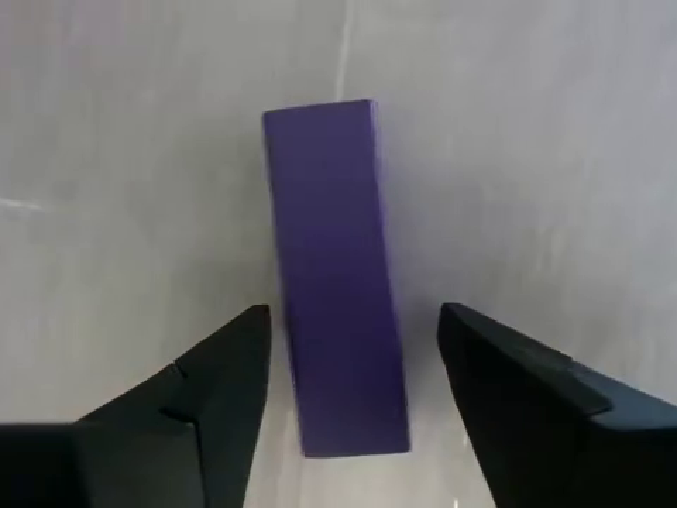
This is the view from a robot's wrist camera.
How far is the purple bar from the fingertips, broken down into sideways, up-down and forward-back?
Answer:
Shift 0.8 cm left, 1.9 cm up and 1.0 cm back.
